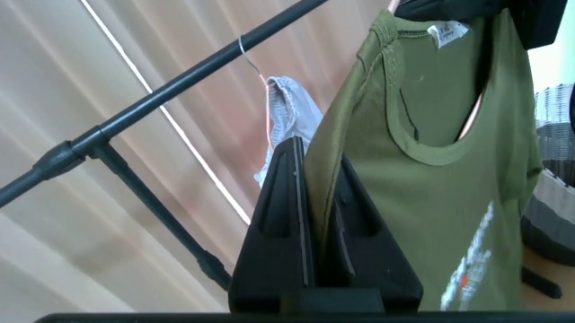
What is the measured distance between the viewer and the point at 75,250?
618mm

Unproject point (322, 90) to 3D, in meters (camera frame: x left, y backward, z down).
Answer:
(-0.095, -0.745, -0.185)

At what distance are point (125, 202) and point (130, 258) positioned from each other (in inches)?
5.97

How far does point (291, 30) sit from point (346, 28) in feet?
0.497

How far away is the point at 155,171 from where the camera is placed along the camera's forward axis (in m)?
0.634

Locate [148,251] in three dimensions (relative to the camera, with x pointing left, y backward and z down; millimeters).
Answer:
(332, -696, 216)

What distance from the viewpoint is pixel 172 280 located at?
29.72 inches

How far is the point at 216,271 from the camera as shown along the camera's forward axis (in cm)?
51.9

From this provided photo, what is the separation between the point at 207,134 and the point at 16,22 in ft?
1.176

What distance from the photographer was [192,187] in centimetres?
68.5

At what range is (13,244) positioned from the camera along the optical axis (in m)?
0.562

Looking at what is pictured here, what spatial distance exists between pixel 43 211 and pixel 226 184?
0.373 m

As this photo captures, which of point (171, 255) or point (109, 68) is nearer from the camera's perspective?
point (109, 68)

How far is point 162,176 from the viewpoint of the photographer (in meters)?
0.643

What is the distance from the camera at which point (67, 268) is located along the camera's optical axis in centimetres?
62.3

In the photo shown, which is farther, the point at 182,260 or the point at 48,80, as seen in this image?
the point at 182,260

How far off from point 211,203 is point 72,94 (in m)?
0.365

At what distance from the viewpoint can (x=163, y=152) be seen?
2.050 ft

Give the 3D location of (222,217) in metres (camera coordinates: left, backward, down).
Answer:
(0.164, -0.751, 0.143)

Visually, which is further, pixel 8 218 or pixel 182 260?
pixel 182 260

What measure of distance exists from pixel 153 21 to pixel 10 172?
37.7 centimetres
